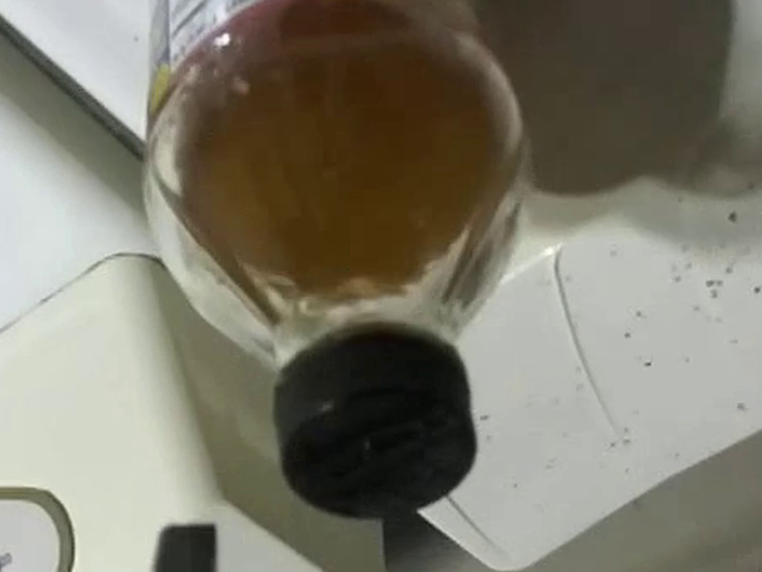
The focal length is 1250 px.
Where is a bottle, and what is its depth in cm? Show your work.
Position in the image: (332, 108)
Endpoints: (147, 162), (525, 162)
Size in pixels = 525 - 147 = 378 px
Actual size ~ 6.1 cm
Distance = focal length * actual size / size in pixels = 1250 * 6.1 / 378 = 20.2 cm
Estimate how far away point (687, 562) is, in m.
0.620
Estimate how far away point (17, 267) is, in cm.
39.8
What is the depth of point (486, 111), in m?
0.196
